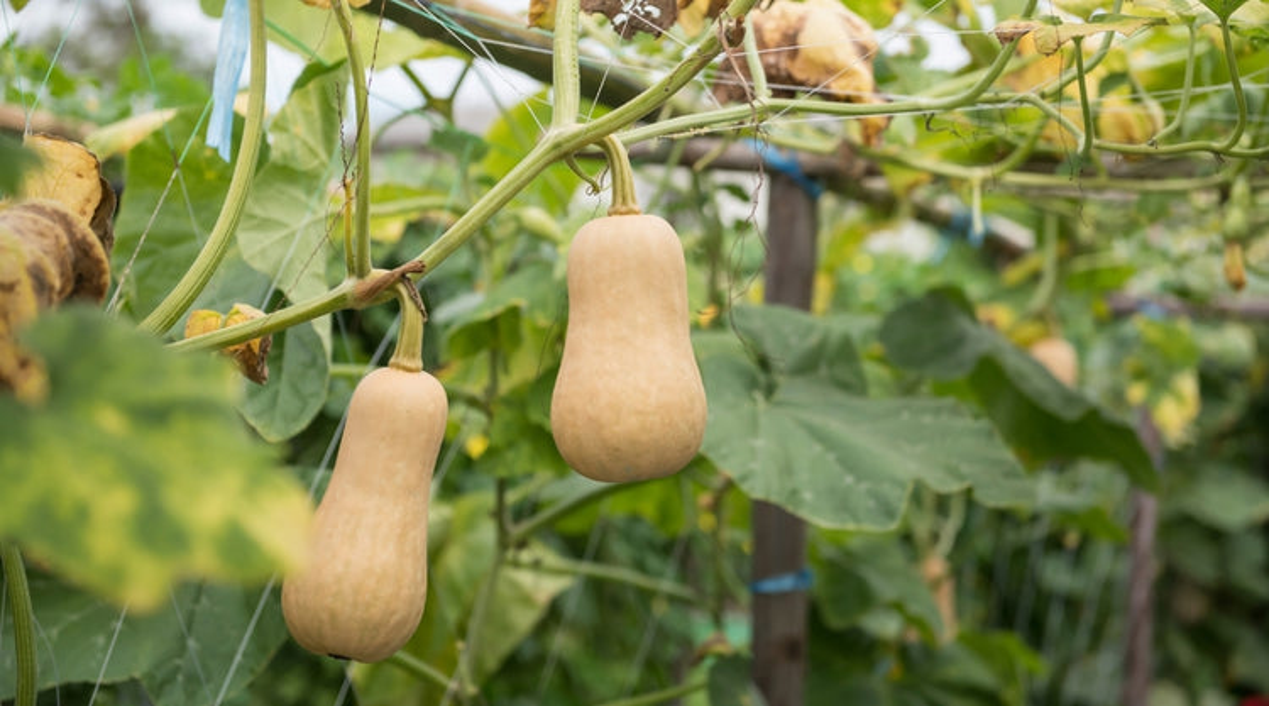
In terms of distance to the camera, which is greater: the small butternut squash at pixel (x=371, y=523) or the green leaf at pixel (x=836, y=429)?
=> the green leaf
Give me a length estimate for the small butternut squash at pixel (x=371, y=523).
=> 17 centimetres
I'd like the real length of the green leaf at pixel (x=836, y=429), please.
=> 29 centimetres
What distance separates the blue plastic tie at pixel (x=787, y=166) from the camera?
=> 172 centimetres
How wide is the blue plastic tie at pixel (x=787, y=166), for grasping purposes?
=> 2 centimetres
